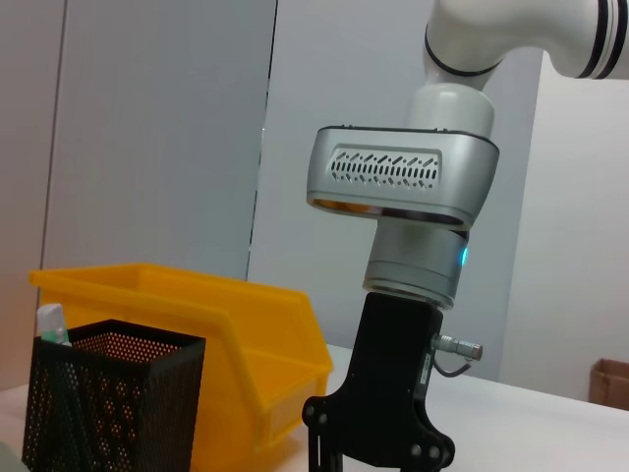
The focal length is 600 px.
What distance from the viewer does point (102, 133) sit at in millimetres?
621

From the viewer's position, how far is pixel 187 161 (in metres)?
0.761

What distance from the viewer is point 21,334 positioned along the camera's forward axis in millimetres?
559

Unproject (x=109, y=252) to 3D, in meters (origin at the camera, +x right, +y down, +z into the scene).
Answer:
(-0.215, 0.015, 0.651)

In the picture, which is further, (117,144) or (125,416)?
(117,144)

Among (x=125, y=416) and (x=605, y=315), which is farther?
(x=605, y=315)

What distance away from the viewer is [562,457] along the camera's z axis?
1.796 feet

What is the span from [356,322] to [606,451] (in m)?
0.415

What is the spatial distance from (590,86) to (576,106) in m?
0.095

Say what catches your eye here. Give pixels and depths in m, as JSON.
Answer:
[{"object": "pen holder", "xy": [109, 403], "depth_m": 0.319}]

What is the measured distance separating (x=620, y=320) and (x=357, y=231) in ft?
6.836

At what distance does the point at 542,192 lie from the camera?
8.510 ft

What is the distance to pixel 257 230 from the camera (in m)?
0.940

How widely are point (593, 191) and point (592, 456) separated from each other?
2.229 meters

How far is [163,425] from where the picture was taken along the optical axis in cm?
34.1

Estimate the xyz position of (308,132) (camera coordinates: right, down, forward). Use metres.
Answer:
(0.000, -0.165, 0.927)

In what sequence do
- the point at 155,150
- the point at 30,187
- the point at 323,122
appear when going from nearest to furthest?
the point at 30,187 → the point at 155,150 → the point at 323,122

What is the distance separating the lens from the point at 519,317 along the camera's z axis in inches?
104.00
